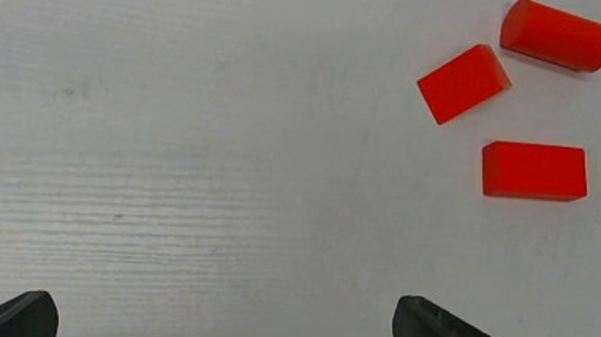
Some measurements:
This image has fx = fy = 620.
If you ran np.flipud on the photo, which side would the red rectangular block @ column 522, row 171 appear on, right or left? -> Right
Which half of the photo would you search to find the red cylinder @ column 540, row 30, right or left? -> Right
